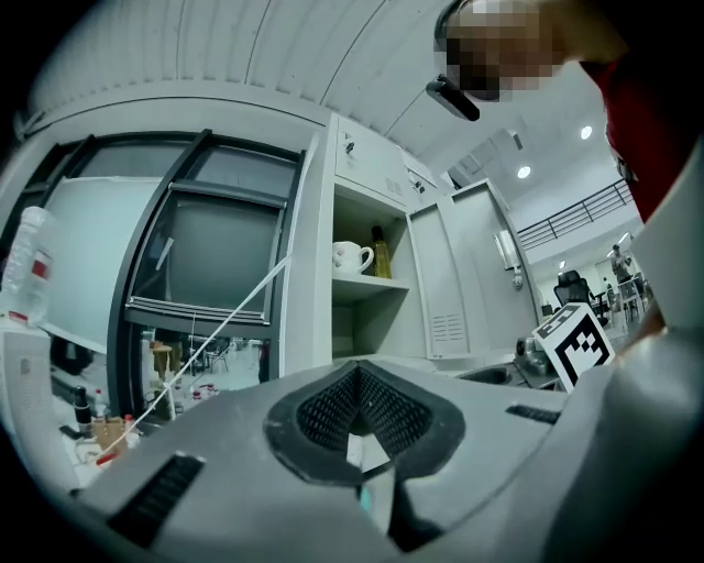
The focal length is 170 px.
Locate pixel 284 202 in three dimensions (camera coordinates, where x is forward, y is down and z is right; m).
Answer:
(1.067, -0.552, -0.486)

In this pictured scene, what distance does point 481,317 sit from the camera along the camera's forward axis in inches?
11.77

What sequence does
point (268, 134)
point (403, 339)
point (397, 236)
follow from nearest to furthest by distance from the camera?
point (403, 339), point (397, 236), point (268, 134)

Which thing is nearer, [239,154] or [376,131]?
[239,154]

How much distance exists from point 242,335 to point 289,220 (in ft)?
2.52

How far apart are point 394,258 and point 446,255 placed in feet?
0.59

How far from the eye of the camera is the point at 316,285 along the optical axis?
0.27m

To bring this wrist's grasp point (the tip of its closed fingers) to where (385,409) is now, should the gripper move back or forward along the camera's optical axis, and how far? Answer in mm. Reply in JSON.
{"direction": "back", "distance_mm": 34}

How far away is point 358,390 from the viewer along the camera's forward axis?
10.0 centimetres

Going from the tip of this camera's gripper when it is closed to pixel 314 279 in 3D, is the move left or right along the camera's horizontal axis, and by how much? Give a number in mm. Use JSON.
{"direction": "left", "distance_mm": 74}

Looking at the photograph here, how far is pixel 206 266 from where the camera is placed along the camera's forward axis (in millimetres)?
828

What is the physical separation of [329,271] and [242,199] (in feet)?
3.58

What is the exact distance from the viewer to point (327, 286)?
283 millimetres

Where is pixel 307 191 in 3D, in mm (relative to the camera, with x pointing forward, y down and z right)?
(571, -335, -171)

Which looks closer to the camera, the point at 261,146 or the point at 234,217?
the point at 234,217

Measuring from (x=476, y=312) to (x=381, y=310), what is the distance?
311mm

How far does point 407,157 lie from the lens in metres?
0.67

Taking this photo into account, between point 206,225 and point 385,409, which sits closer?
point 385,409

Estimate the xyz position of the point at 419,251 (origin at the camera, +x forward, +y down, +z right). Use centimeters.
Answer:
(45.1, -8.4, 19.0)

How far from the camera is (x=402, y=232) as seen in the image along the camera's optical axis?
519 mm

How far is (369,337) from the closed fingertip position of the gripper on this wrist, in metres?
0.53

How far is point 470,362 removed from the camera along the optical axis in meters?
0.31

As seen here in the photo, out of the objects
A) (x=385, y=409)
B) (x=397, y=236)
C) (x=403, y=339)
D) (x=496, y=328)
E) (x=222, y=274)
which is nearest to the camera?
(x=385, y=409)

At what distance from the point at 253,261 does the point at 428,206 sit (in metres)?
1.00

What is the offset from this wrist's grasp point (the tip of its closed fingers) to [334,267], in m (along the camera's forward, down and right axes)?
(0.291, -0.084, -0.052)

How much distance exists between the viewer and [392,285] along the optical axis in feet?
1.44

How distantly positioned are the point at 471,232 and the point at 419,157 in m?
1.98
